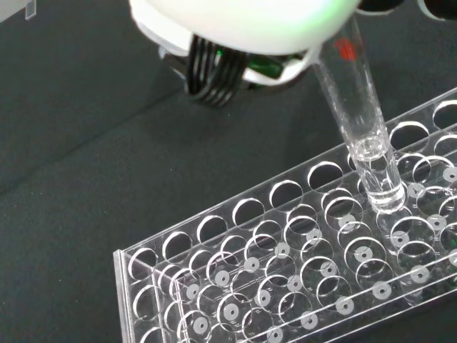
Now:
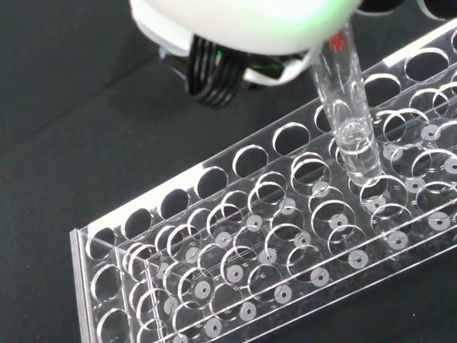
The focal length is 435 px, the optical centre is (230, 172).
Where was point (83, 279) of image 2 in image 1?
[125, 297]
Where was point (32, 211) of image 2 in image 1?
[65, 228]
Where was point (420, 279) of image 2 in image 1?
[441, 312]
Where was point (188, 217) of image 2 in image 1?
[222, 243]
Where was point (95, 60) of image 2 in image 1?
[129, 86]
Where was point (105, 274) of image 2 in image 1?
[145, 294]
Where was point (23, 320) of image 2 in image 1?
[54, 332]
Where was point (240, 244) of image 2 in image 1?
[269, 271]
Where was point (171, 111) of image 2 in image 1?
[202, 138]
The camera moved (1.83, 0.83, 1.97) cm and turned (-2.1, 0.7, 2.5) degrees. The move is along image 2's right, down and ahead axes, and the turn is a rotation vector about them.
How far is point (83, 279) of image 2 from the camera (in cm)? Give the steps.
In image 1: (125, 297)
Lens distortion: small
With the camera's turn undone = (125, 297) rotated by (2.1, -0.7, -2.5) degrees = (126, 285)
Disparity in x = 126 - 83 = 43 px
Pixels from centre = 126 - 230 = -104 px
Depth = (focal length × move right - pixels from centre × move ahead) / disparity = (435 × 1.83 - (-104) × 1.97) / 43 = (796.05 - (-204.88)) / 43 = 1000.93 / 43 = 23.3 cm
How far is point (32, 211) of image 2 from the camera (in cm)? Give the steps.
In image 1: (65, 228)
Lens distortion: small
With the camera's turn undone = (65, 228) rotated by (2.1, -0.7, -2.5) degrees = (62, 219)
Disparity in x = 62 - 32 = 30 px
Pixels from centre = 62 - 230 = -168 px
Depth = (focal length × move right - pixels from centre × move ahead) / disparity = (435 × 1.83 - (-168) × 1.97) / 30 = (796.05 - (-330.96)) / 30 = 1127.01 / 30 = 37.6 cm
